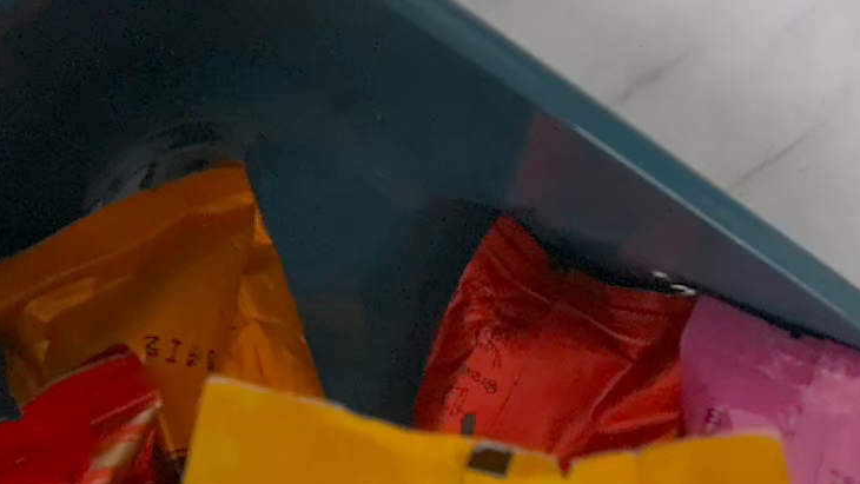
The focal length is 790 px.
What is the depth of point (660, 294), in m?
0.157
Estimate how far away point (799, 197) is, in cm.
20.5
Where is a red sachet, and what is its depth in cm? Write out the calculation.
Pixel: (551, 368)
Edge pixels: (444, 318), (678, 372)
Size in the image = sqrt((678 - 444)**2 + (372 - 318)**2) = 240 px
True size ~ 4.6 cm
Distance = focal length * true size / size in the image = 790 * 4.6 / 240 = 15.1 cm
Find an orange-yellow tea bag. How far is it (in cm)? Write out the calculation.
Pixel: (159, 274)
Edge pixels: (10, 382), (281, 271)
Size in the image = sqrt((281 - 10)**2 + (382 - 271)**2) = 293 px
True size ~ 5.0 cm
Distance = focal length * true size / size in the image = 790 * 5.0 / 293 = 13.5 cm
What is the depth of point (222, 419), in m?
0.077
